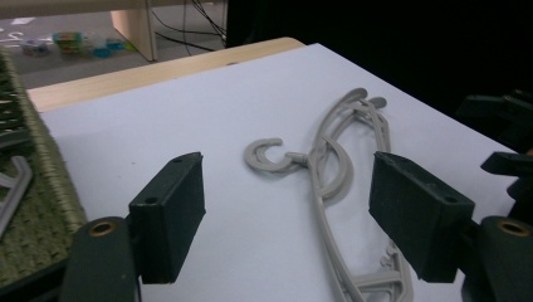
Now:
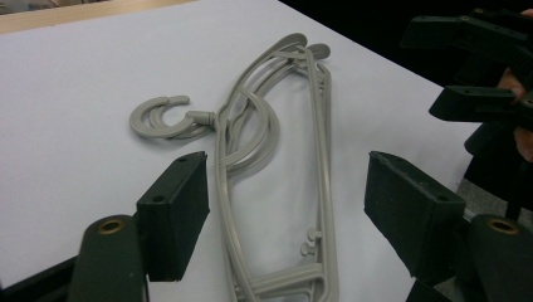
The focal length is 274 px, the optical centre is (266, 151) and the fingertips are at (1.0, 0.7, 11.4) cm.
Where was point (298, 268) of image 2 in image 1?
[380, 273]
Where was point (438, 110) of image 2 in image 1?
[487, 166]
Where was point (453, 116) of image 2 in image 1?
[498, 171]
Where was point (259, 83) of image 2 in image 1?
[333, 130]
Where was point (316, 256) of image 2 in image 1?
[392, 266]
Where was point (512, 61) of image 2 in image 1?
out of view
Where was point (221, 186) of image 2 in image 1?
[321, 210]
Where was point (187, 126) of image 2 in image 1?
[288, 164]
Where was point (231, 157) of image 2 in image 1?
[325, 189]
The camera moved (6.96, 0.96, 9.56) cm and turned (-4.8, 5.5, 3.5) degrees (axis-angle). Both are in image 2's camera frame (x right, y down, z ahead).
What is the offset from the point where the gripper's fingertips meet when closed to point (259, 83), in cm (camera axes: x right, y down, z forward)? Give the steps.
Same point in image 1: (333, 130)
Lens distortion: small
With the camera's turn undone = (333, 130) rotated by (4.8, -5.5, -3.5) degrees = (304, 104)
Shift in x = 304 - 259 = 45 px
Pixels from centre = 304 - 266 = 38 px
Depth = (focal length × move right - pixels from centre × move ahead) / shift = (274 × 6.96 - 38 × 9.56) / 45 = (1907.04 - 363.28) / 45 = 1543.76 / 45 = 34.3 cm
Right of the camera = (x - centre x) × depth / focal length = (259 - 266) × 34.3 / 274 = -0.9 cm
Down from the camera = (y - centre y) × depth / focal length = (83 - 151) × 34.3 / 274 = -8.5 cm
From the fingertips = (right, down, depth) - fingertips = (-0.9, -8.5, 34.3) - (1.0, 0.7, 11.4) = (-1.9, -9.2, 22.9) cm
Between the fingers? no
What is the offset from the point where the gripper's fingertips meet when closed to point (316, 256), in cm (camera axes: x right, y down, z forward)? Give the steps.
Same point in image 1: (392, 266)
Lens distortion: small
With the camera's turn undone = (392, 266) rotated by (4.8, -5.5, -3.5) degrees = (364, 230)
Shift in x = 364 - 316 = 48 px
Pixels from centre = 364 - 266 = 98 px
Depth = (focal length × move right - pixels from centre × move ahead) / shift = (274 × 6.96 - 98 × 9.56) / 48 = (1907.04 - 936.88) / 48 = 970.16 / 48 = 20.2 cm
Right of the camera = (x - centre x) × depth / focal length = (316 - 266) × 20.2 / 274 = 3.7 cm
Down from the camera = (y - centre y) × depth / focal length = (256 - 151) × 20.2 / 274 = 7.7 cm
From the fingertips = (right, down, depth) - fingertips = (3.7, 7.7, 20.2) - (1.0, 0.7, 11.4) = (2.7, 7.0, 8.8) cm
Between the fingers? no
